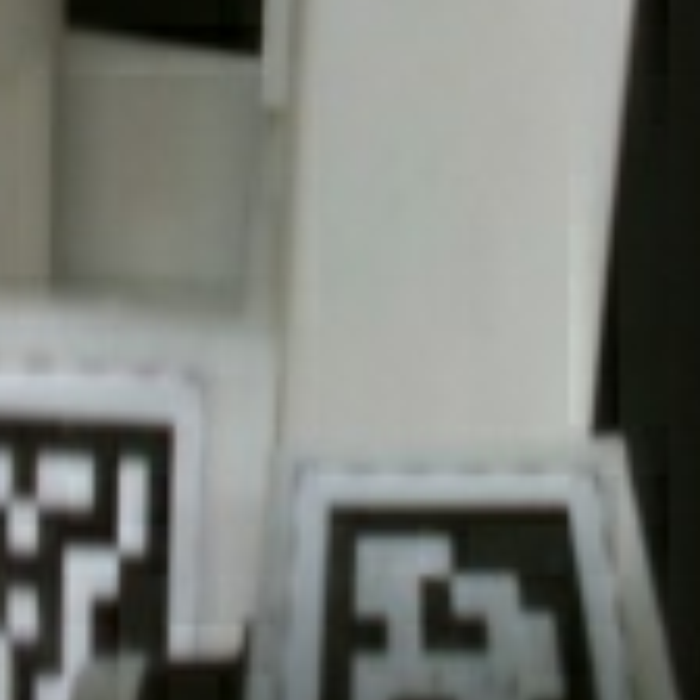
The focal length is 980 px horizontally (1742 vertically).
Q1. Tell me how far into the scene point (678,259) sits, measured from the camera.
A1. 20.0cm

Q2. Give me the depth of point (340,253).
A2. 9.5cm

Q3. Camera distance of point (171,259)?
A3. 19.3cm

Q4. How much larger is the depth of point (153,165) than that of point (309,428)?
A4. 9.1cm

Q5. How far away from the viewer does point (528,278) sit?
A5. 9.7cm

